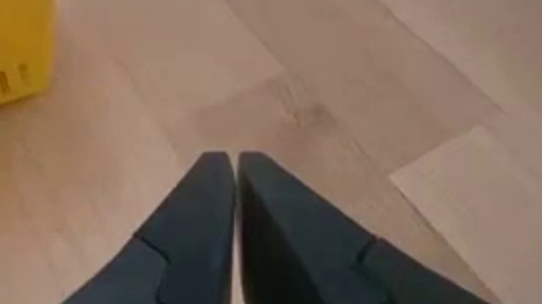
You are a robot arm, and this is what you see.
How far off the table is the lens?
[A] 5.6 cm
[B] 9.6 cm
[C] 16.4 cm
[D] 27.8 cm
C
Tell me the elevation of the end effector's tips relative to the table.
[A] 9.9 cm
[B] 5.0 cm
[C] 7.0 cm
C
